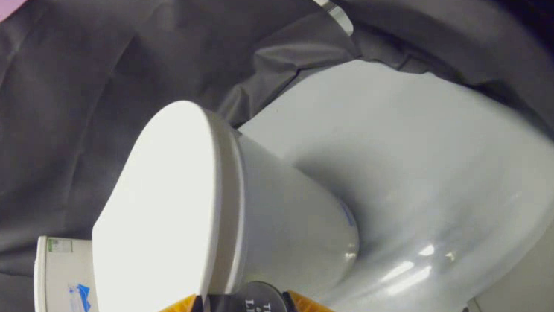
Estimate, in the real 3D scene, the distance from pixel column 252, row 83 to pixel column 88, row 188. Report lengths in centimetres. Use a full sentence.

Pixel column 88, row 188 lies at a distance from pixel column 252, row 83 of about 89.6 cm.

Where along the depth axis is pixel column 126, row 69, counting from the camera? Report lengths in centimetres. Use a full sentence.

The range from the camera to pixel column 126, row 69 is 67.6 cm.

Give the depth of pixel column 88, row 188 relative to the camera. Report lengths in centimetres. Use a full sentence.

The depth of pixel column 88, row 188 is 82.3 cm.

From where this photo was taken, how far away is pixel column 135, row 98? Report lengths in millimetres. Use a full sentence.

The distance between the lens and pixel column 135, row 98 is 762 mm.

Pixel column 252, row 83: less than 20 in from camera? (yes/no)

no

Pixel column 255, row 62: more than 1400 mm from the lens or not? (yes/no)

no

